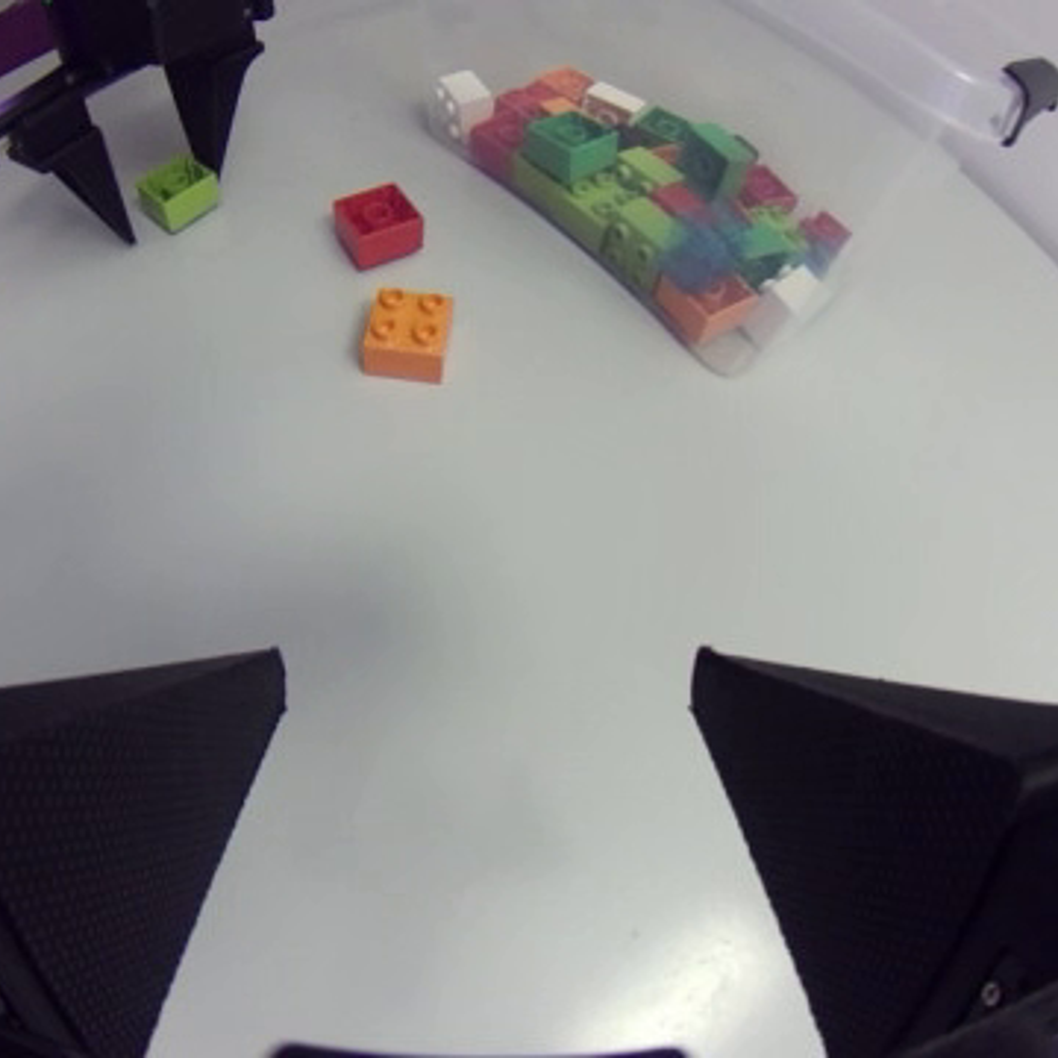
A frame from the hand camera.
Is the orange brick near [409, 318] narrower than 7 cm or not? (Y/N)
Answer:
Y
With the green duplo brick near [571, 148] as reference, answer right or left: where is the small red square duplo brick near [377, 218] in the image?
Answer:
left
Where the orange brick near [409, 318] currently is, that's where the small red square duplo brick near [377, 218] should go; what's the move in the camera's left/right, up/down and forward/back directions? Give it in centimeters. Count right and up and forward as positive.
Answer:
[2.1, -5.9, -3.3]
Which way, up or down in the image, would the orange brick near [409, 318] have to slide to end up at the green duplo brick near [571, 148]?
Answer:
up
